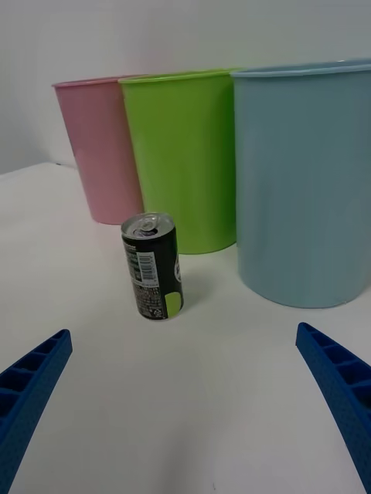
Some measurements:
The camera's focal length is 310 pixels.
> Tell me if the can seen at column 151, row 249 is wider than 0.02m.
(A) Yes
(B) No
(A)
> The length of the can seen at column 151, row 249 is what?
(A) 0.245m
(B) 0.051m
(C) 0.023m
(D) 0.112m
(D)
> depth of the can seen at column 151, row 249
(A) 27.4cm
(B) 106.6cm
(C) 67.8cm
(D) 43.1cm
(A)
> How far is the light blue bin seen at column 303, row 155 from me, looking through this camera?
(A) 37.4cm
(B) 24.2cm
(B)
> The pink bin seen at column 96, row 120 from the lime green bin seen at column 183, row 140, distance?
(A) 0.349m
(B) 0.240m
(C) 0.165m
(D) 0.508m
(C)
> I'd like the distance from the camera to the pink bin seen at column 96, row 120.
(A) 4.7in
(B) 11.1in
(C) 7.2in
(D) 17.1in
(D)
